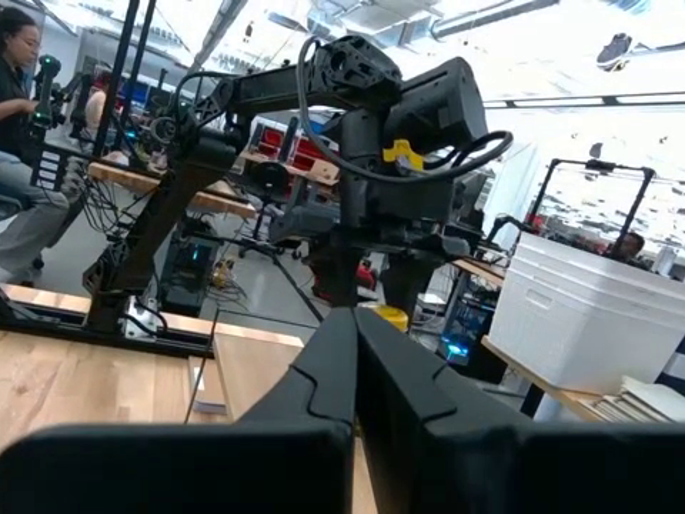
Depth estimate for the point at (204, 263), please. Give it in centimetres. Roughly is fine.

roughly 294 cm

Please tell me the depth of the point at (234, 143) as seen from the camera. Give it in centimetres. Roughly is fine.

roughly 60 cm

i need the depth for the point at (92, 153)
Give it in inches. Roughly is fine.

roughly 85 in

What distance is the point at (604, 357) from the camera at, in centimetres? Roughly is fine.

roughly 115 cm

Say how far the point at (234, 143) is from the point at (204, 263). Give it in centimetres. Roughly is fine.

roughly 247 cm

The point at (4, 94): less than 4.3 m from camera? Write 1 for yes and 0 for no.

1

